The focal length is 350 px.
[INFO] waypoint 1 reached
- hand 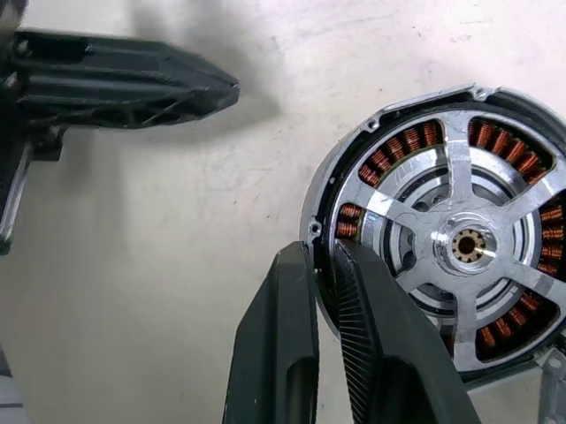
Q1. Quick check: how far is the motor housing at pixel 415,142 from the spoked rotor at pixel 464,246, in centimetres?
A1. ~3.2 cm.

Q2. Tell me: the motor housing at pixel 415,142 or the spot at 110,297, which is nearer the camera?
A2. The motor housing at pixel 415,142.

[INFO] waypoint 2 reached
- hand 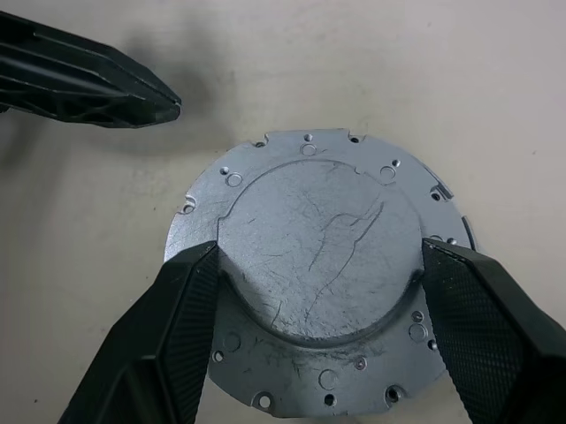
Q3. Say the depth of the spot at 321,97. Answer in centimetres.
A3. ~17.1 cm.

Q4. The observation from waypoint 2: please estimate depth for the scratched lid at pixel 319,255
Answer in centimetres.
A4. ~9.6 cm.

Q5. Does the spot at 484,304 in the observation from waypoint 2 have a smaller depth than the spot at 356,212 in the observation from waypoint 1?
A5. Yes.

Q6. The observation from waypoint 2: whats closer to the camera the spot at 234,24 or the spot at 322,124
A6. The spot at 322,124.

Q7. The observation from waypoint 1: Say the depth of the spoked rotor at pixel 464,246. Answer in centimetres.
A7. ~9.2 cm.

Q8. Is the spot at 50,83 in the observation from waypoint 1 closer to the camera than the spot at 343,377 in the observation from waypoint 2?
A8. No.

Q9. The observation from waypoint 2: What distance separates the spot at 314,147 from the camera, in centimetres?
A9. ~11.5 cm.

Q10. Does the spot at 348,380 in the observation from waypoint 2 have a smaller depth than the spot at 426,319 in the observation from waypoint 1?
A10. No.

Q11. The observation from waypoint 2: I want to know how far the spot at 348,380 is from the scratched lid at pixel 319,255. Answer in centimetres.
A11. ~3.2 cm.

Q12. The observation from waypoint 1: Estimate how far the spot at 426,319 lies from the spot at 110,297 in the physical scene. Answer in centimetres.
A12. ~12.7 cm.

